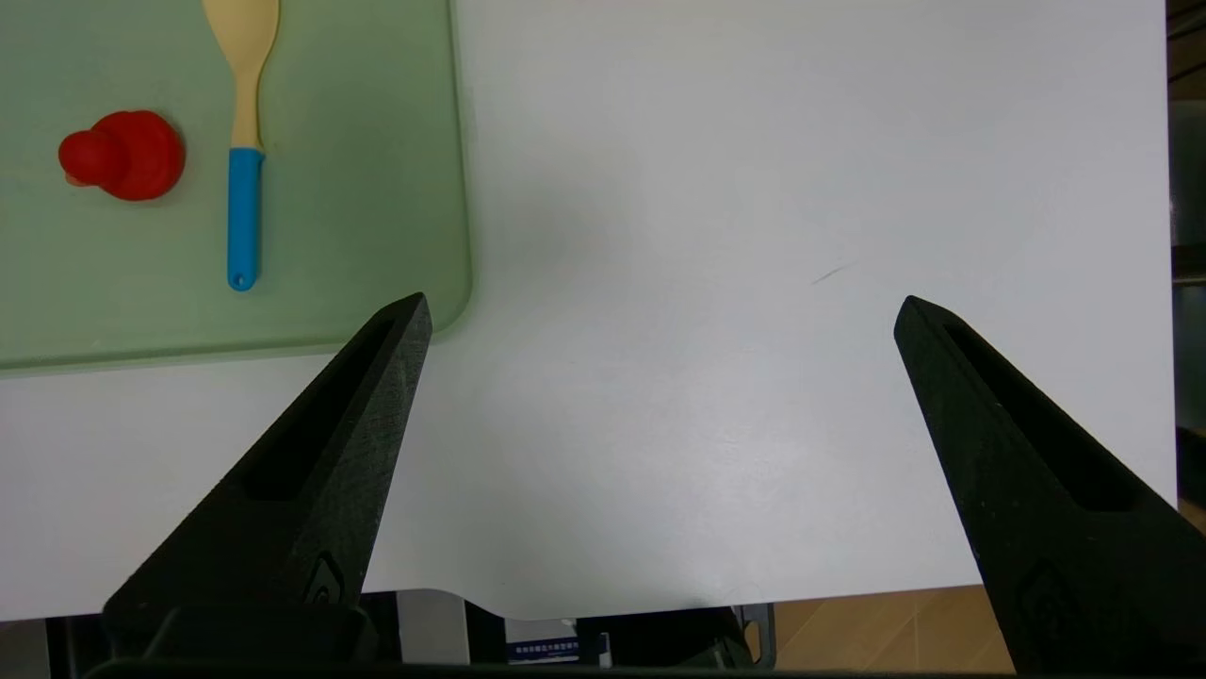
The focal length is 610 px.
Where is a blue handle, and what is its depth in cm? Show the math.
Pixel: (245, 157)
Endpoints: (242, 291), (246, 148)
Size in the image = sqrt((246 - 242)^2 + (291 - 148)^2) = 143 px
Actual size ≈ 7.7 cm
Distance = focal length * actual size / size in the image = 610 * 7.7 / 143 = 32.8 cm
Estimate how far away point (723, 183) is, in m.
0.350
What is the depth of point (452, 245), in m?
0.346
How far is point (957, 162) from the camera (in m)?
0.353
